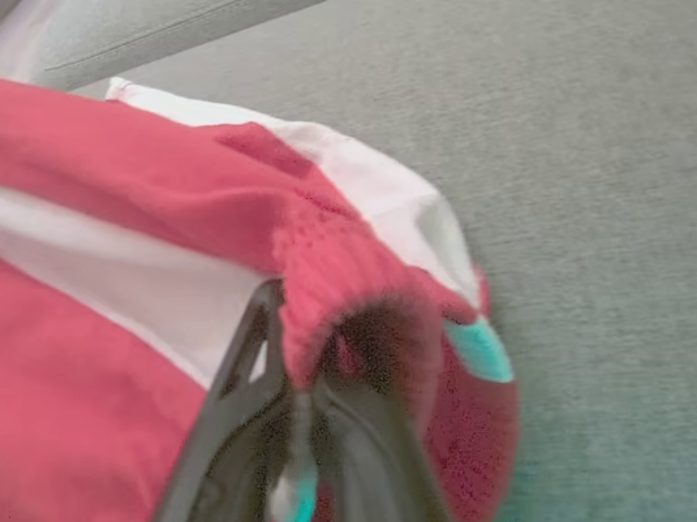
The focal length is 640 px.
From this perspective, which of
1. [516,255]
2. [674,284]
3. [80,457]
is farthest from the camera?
[516,255]

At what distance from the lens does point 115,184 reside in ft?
0.444

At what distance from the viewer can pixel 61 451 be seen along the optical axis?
14.2 centimetres

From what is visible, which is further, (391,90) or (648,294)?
(391,90)

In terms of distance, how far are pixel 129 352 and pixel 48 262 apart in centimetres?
3.1

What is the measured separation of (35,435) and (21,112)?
7.9 cm

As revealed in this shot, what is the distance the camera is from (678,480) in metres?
0.142

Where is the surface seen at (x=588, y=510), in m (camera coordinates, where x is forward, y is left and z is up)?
(0.144, -0.052, -0.054)

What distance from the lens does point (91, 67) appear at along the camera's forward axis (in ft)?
1.873

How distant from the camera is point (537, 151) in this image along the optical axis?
0.700ft

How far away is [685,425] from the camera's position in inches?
5.84

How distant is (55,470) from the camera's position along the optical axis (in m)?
0.140

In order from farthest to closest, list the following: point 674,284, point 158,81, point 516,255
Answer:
point 158,81, point 516,255, point 674,284

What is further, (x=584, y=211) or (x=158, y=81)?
(x=158, y=81)

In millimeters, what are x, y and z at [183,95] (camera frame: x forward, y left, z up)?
(332, 88, 88)

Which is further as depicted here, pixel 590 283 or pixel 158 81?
pixel 158 81

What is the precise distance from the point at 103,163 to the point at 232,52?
241 millimetres

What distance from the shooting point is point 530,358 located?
0.553 ft

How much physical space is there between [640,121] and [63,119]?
171 millimetres

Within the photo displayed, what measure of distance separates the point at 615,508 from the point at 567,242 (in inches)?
2.88

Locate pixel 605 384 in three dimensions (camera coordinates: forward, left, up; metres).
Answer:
(0.159, -0.061, -0.030)

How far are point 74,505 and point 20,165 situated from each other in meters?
0.081

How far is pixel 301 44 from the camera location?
0.331 m
